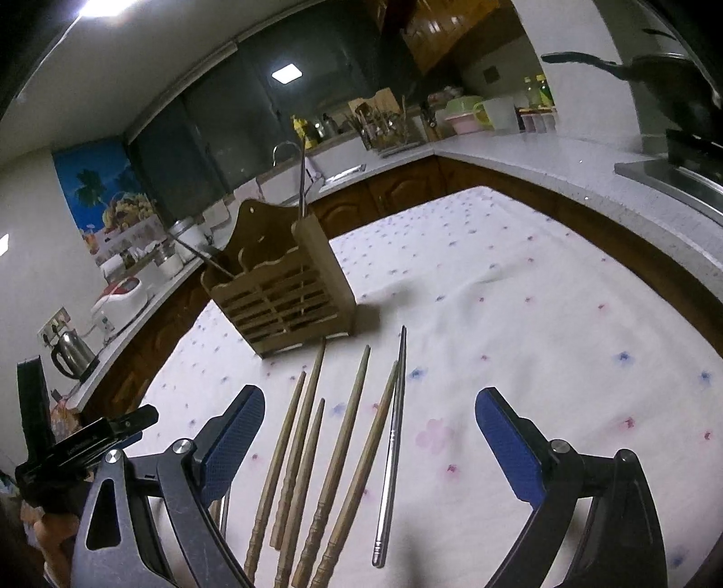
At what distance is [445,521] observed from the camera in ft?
0.409

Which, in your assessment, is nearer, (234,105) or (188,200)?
(234,105)

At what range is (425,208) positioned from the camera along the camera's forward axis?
22.56 inches

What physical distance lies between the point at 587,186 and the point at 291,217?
15.75 inches

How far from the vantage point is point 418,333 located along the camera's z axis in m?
0.271

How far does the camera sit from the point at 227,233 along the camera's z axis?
188.2 centimetres

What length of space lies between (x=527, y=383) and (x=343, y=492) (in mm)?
154

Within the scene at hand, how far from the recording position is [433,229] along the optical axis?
1.506 feet

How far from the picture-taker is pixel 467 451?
157 mm

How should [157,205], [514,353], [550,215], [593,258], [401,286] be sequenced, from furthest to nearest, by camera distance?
[157,205], [550,215], [401,286], [593,258], [514,353]

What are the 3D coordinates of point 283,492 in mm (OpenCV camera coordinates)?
(-67, 145, 180)

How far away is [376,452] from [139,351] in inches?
47.97

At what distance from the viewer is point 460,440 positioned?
16.6 cm

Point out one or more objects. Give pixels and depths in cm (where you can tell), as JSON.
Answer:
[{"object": "metal chopstick", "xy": [393, 452], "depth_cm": 18.0}, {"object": "kettle", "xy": [72, 353]}, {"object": "slatted wooden utensil holder", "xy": [279, 294], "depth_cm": 29.5}, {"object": "black pan", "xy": [669, 86]}]

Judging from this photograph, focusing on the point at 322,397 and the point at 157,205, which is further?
the point at 157,205

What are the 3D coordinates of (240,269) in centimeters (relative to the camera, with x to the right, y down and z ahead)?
(-16.4, -5.3, 33.4)

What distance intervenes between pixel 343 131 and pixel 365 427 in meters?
1.897

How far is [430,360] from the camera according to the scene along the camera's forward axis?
237 mm
